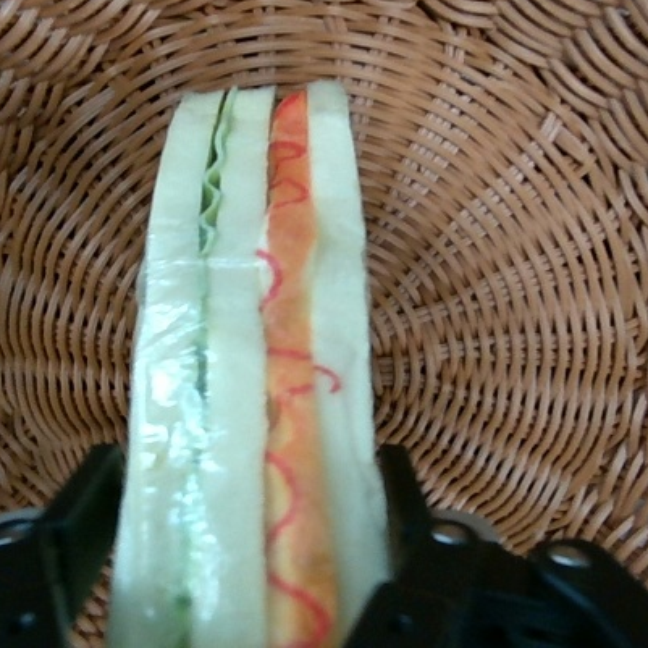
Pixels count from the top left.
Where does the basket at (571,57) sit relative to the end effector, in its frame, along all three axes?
3.4 in to the right; 4.2 in up; 0.9 in forward
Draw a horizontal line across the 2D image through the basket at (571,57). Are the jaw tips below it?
yes
